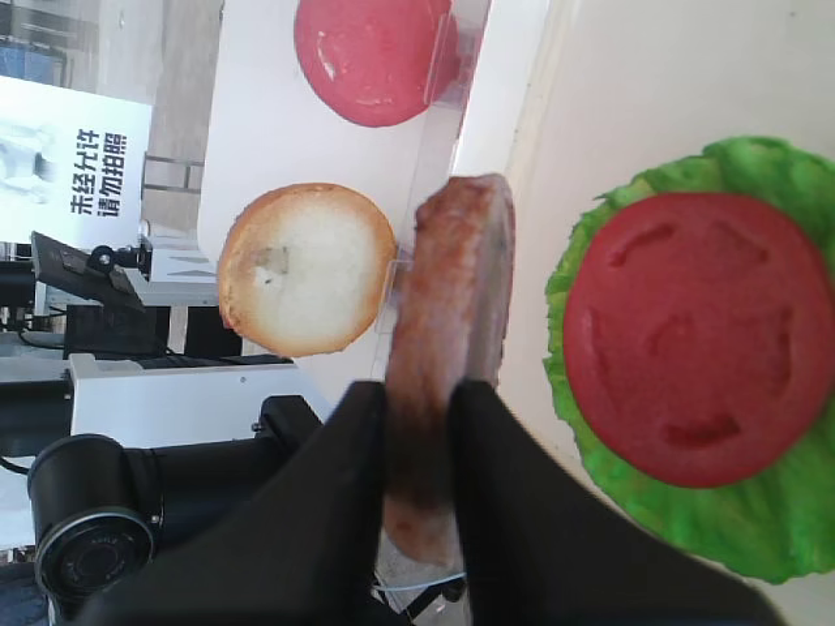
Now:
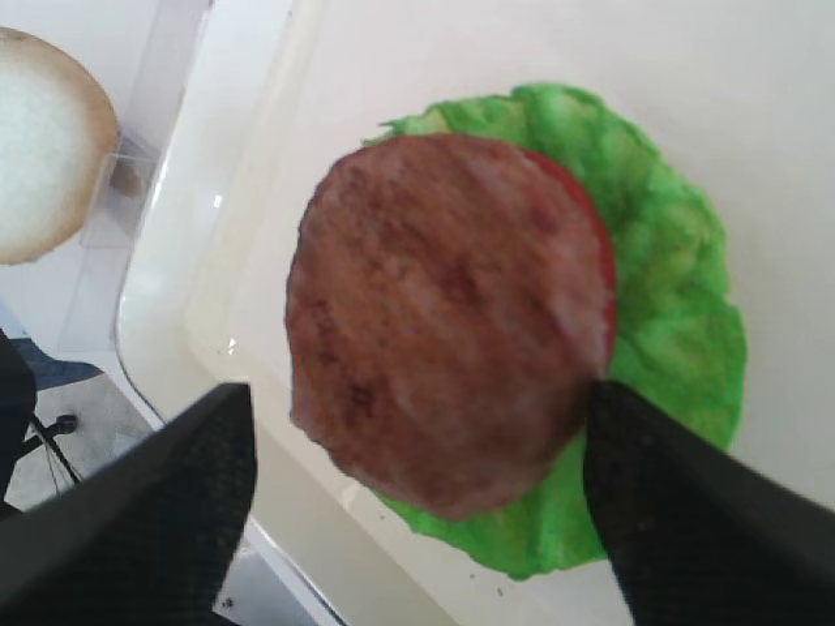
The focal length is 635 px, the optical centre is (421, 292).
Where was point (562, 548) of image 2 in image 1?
[817, 551]
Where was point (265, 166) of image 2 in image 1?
hidden
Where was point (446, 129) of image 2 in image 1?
[652, 193]
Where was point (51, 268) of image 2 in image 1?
[352, 358]
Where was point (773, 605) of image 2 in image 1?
on the gripper
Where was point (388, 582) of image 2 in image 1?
hidden
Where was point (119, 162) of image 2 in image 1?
[398, 266]
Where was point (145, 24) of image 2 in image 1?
[408, 162]
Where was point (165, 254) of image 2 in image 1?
hidden
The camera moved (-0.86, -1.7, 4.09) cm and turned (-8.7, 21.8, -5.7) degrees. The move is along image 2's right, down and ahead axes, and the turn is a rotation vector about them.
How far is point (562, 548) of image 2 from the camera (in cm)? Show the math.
Match in image 1: (817, 551)
Lens distortion: small
Without the rotation = (817, 551) rotated by (8.7, -21.8, 5.7) degrees = (507, 438)
Parallax in y = 438 - 548 = -110 px
Pixels from centre = 438 - 292 = 146 px
Depth = (focal length * move down - pixels from centre * move ahead) / parallax = (635 * (-1.7) - 146 * 4.09) / (-110) = (-1079.5 - 597.14) / (-110) = -1676.64 / (-110) = 15.2 cm
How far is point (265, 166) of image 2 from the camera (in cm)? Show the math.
Match in image 1: hidden, so can't triangulate
Estimated depth: about 23.8 cm
